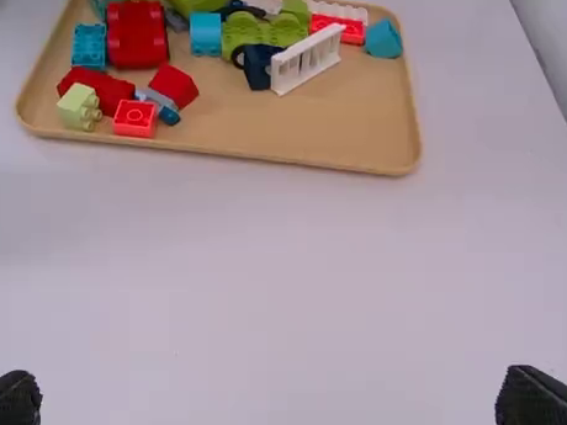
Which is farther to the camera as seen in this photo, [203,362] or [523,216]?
[523,216]

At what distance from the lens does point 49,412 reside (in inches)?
11.79

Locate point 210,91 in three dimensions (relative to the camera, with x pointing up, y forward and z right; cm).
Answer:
(12.1, 48.5, -7.4)

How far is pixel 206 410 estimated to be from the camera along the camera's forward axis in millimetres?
314

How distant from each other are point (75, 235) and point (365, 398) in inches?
9.81

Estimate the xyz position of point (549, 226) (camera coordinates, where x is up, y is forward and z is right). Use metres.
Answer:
(-0.013, 0.448, 0.244)

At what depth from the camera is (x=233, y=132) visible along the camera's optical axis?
0.457 meters

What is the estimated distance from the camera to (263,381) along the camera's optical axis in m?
0.331

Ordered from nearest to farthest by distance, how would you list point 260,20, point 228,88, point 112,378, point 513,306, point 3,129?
point 112,378, point 513,306, point 3,129, point 228,88, point 260,20

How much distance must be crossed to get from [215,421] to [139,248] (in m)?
0.143

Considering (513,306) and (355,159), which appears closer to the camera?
(513,306)

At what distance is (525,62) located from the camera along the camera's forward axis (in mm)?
595

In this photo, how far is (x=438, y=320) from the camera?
37.6 centimetres

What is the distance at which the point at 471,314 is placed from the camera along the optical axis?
0.383 meters

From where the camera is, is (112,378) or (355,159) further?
(355,159)

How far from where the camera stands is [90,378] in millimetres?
315

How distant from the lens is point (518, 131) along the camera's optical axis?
51.9 cm

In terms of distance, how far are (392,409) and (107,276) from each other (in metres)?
0.226

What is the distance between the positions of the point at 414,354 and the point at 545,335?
0.369 ft

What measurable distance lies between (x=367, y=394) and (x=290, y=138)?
0.789 ft

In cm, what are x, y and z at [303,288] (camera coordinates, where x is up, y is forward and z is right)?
(-5.9, 37.6, 1.6)

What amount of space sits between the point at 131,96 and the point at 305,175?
0.579 feet

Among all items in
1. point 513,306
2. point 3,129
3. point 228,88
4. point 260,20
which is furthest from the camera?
point 260,20
